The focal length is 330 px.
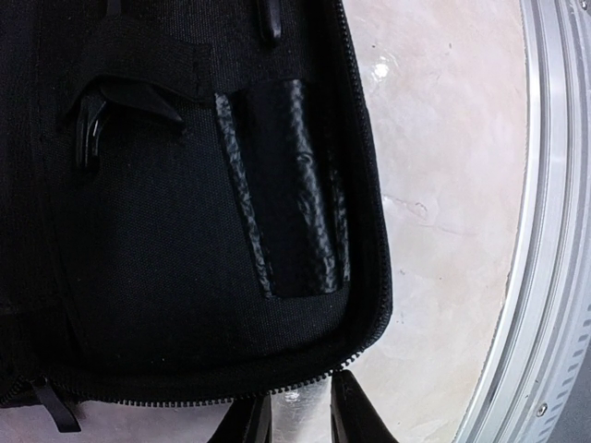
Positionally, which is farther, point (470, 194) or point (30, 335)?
point (470, 194)

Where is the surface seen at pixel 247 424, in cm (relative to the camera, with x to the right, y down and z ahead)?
(-1.1, 4.6, 6.4)

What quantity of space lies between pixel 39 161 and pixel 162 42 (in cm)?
4.5

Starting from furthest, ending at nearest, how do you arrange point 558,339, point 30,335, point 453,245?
point 558,339 → point 453,245 → point 30,335

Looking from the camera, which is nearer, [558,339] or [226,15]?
[226,15]

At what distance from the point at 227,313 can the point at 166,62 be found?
68mm

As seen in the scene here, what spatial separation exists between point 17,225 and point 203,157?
0.056 metres

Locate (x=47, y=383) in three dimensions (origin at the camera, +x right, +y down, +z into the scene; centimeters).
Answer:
(-7.3, 4.8, 6.8)

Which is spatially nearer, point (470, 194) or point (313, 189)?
point (313, 189)

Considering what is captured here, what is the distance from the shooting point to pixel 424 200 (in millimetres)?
106

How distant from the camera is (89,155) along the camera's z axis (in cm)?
7.0

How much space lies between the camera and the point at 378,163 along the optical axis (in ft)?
0.328

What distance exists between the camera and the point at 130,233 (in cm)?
7.6

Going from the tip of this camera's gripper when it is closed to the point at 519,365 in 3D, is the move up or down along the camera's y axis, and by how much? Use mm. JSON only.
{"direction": "down", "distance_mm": 25}

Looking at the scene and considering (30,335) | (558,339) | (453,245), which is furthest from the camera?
(558,339)

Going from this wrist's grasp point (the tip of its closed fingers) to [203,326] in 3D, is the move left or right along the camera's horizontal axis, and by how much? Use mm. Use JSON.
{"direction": "left", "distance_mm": 26}

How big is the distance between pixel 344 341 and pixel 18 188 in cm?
10.2

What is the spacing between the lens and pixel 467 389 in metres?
0.124

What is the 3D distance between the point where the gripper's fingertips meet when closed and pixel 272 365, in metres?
0.015

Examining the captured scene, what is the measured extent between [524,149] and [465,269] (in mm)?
63

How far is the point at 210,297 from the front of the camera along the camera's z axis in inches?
3.26

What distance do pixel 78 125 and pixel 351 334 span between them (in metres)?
0.096

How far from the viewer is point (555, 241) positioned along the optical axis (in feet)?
0.431

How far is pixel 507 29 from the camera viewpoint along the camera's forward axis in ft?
0.371

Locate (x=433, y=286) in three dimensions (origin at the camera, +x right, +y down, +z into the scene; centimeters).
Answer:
(5.0, 2.3, 11.1)

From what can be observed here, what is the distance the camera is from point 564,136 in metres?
0.129

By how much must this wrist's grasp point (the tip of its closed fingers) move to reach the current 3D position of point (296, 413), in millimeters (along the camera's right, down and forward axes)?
(-1, 16, 6)
